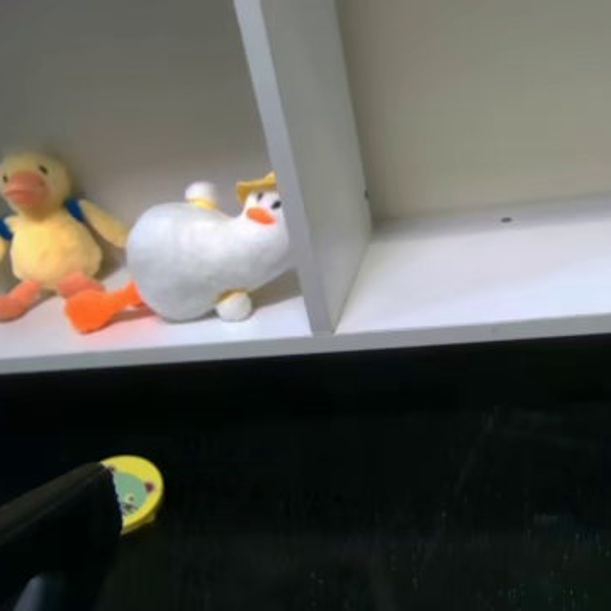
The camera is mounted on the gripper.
To approach the yellow plush duck at column 48, row 235 from the side away from the white duck plush at column 206, row 255, do I come in from the right or left, in the camera view? left
Is a small rightward camera yaw a good way to centre the yellow plush duck at column 48, row 235? no
